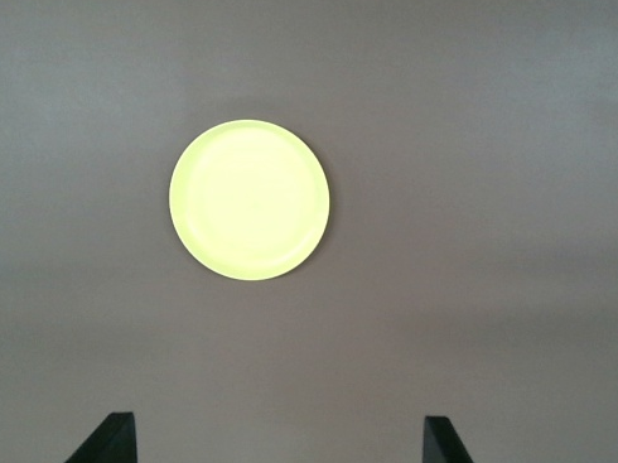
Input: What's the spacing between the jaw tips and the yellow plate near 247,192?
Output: Roughly 43.6 cm.
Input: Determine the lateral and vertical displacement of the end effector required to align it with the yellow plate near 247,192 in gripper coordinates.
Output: 6.7 cm to the left / 8.0 cm up.
